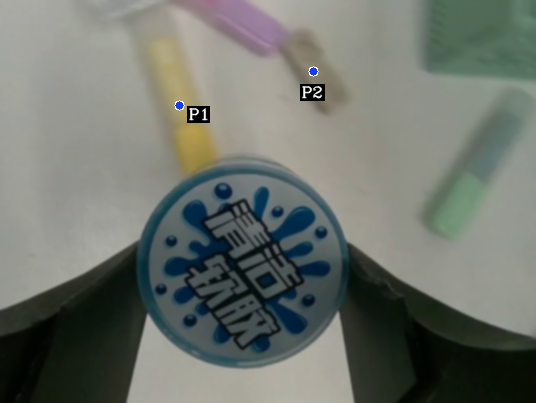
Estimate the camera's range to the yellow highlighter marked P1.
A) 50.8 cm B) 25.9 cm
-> B) 25.9 cm
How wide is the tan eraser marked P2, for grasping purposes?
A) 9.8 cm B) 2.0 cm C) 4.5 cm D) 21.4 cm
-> B) 2.0 cm
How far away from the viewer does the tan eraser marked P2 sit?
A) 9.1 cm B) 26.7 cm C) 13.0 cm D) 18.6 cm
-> B) 26.7 cm
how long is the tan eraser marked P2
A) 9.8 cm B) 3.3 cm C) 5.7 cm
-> C) 5.7 cm
